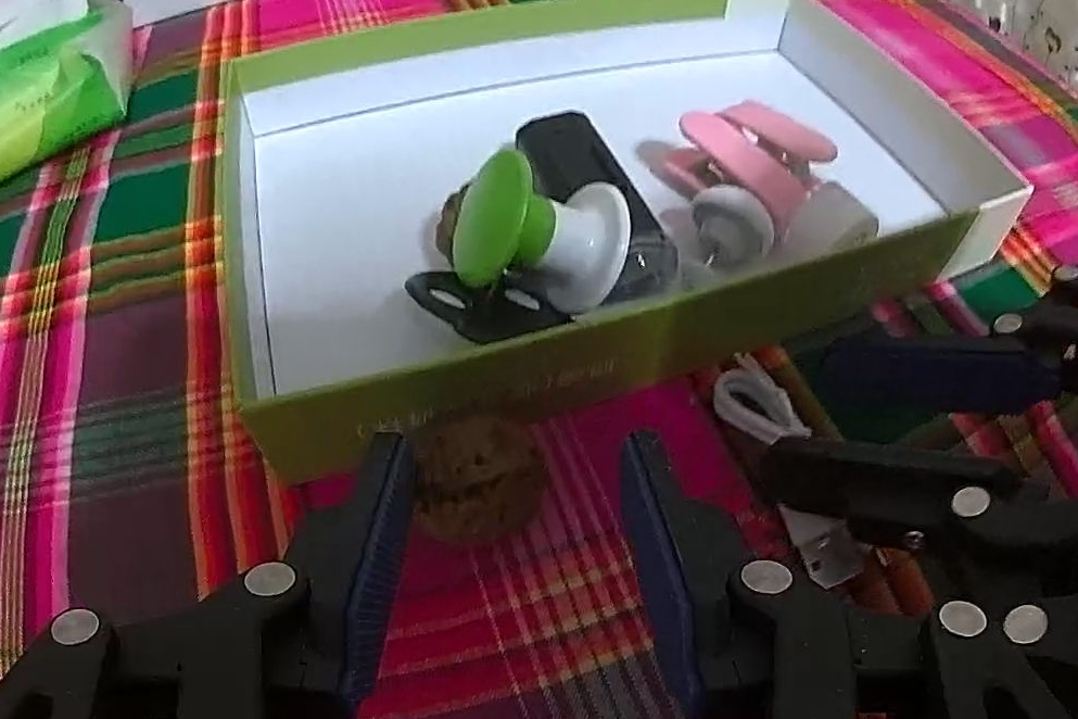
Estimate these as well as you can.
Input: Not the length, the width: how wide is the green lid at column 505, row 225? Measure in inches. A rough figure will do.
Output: I'd put it at 1 inch.
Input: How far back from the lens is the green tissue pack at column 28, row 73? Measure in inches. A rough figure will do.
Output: It's 9 inches away.
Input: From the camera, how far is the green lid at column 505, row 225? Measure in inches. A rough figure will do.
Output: Maybe 6 inches.
